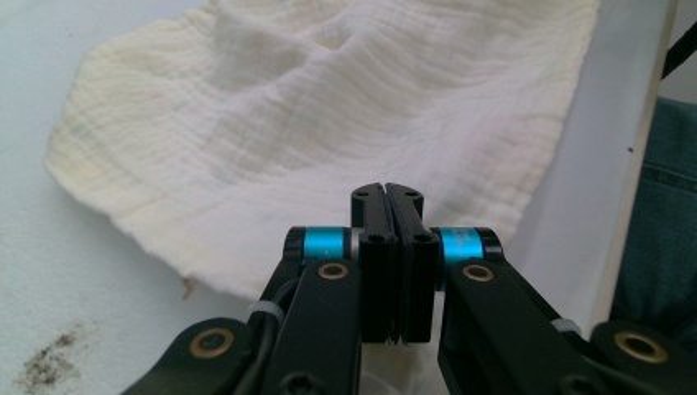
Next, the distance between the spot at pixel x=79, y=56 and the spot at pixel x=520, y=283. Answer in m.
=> The distance of the spot at pixel x=79, y=56 from the spot at pixel x=520, y=283 is about 0.312 m.
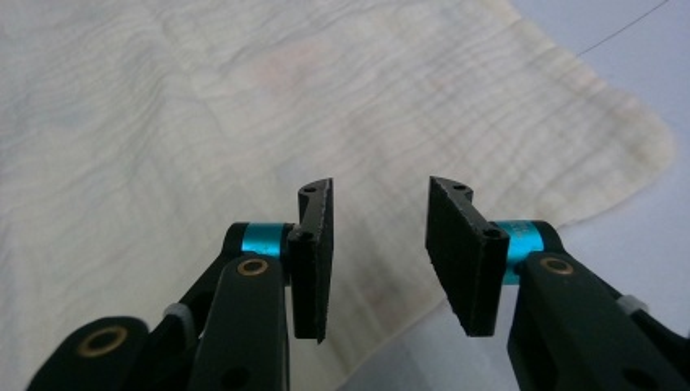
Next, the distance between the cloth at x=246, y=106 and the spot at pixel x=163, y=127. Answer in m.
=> The distance of the cloth at x=246, y=106 from the spot at pixel x=163, y=127 is about 0.045 m.
